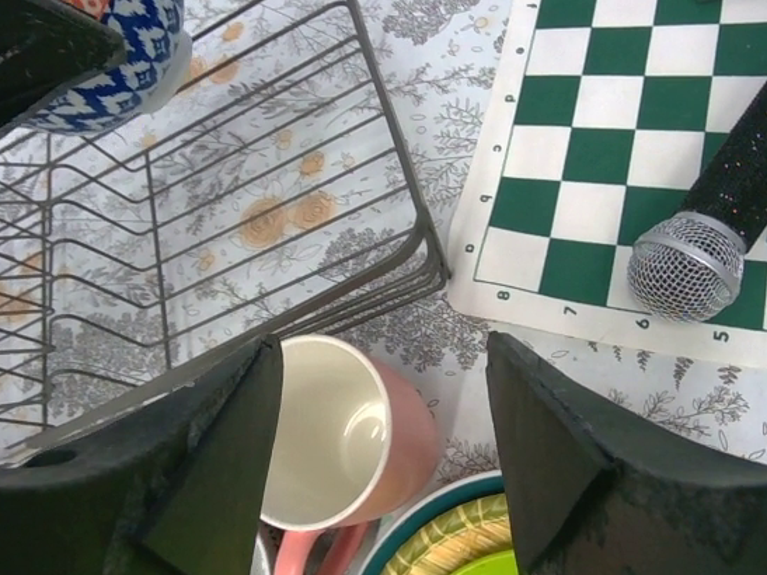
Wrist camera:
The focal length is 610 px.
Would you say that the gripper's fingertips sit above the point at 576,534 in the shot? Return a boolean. True
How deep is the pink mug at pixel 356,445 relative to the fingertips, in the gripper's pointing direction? 6.9 centimetres
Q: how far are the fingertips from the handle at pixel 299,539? 14.8 centimetres
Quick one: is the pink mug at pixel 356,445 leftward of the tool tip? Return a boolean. True
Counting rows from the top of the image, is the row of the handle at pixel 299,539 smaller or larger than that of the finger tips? Larger
